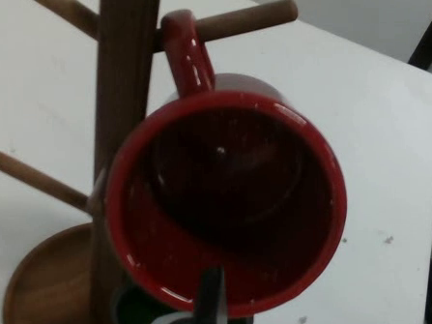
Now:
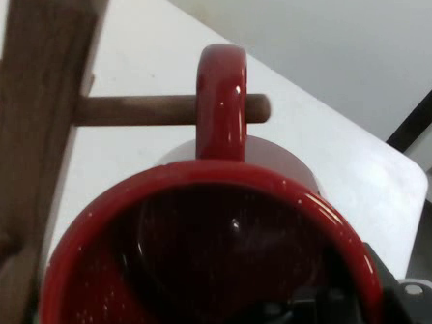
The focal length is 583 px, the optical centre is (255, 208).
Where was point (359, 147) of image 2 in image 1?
[376, 69]
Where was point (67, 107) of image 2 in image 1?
[149, 37]
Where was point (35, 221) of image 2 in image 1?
hidden
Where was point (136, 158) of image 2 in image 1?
hidden
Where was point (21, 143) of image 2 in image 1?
[119, 73]
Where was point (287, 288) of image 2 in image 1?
hidden
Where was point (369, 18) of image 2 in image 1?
out of view
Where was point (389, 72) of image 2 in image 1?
out of view
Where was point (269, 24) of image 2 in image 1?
out of view
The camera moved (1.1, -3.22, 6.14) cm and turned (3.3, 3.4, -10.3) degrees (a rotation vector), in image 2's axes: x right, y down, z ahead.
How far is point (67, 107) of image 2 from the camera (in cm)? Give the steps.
Same point in image 1: (149, 37)
Lens distortion: small
Corrected for the turn = (149, 37) rotated by (-3.3, -3.4, 10.3) degrees = (144, 52)
Disparity in x = 144 − 67 = 77 px
Pixels from centre = 144 − 255 = -111 px
Depth = (focal length × move right − pixels from centre × move ahead) / disparity = (583 × 1.1 − (-111) × 6.14) / 77 = (641.3 − (-681.54)) / 77 = 1322.84 / 77 = 17.2 cm
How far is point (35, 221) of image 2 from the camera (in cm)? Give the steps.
Same point in image 1: hidden, so can't triangulate
Depth by eye ≈ 21.1 cm
